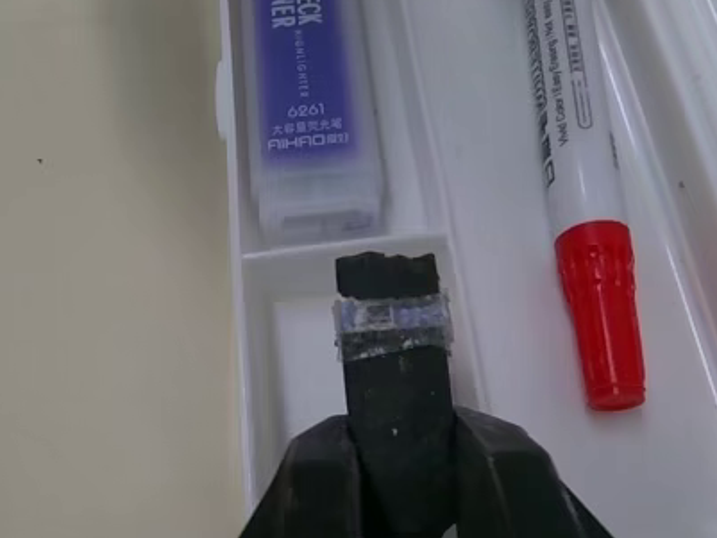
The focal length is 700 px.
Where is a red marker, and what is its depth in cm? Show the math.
Location: (582, 176)
Edge pixels: (545, 175), (616, 163)
Span in pixels = √((616 - 545)² + (175 - 163)²) = 72 px
Actual span ≈ 1.5 cm
Distance from the camera = focal length · actual span / span in pixels = 700 · 1.5 / 72 = 14.6 cm
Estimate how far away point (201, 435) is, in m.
0.14
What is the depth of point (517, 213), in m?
0.16
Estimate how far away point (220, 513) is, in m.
0.14
